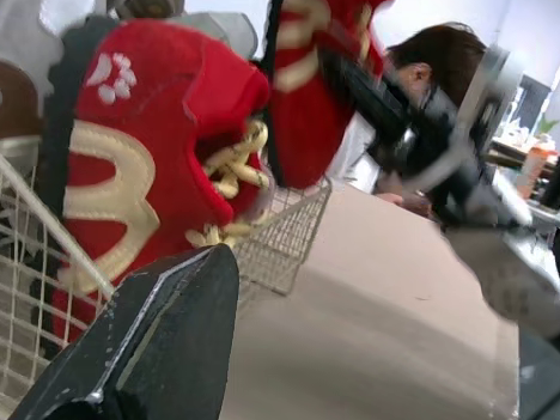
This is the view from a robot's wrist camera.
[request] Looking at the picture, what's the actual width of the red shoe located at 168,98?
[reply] 0.070 metres
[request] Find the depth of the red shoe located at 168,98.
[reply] 0.154 metres
